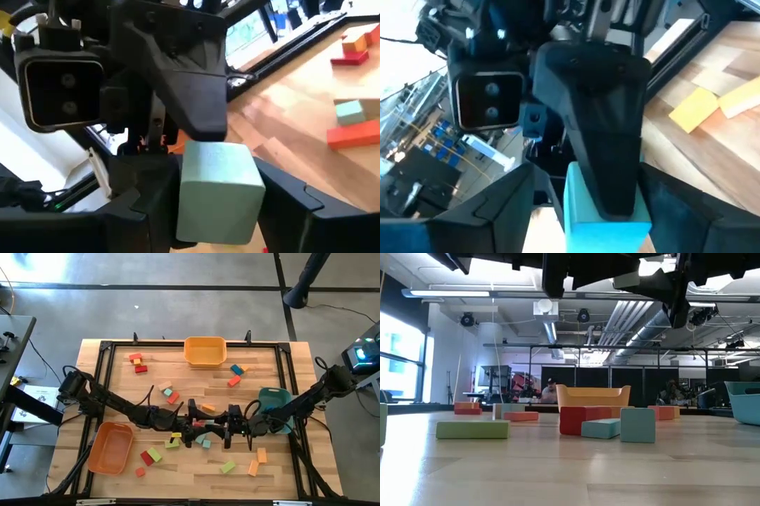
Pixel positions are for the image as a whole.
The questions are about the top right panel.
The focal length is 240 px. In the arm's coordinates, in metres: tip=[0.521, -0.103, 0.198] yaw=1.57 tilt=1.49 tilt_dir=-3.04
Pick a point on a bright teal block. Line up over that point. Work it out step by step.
Bright teal block: pixel (606, 222)
Spot straight below the gripper: (587, 174)
Error right in the image ≈ 0.004 m
Error up in the image ≈ -0.030 m
Image right, in the arm's axes = (cos(yaw), sin(yaw)) = (cos(1.57), sin(1.57)) = (0.001, 1.000)
Image up, in the arm's axes = (-sin(yaw), cos(yaw)) = (-1.000, 0.001)
Move = error right * image right + error up * image up = 0.004 * (0.001, 1.000) + (-0.030) * (-1.000, 0.001) = (0.030, 0.004) m
Target = tip + move = (0.521, -0.103) + (0.030, 0.004) = (0.551, -0.099) m
Length of the move = sqrt(0.030^2 + 0.004^2) = 0.030 m
Lined up before the move (within 0.02 m)? 0.030 >= 0.02, so no
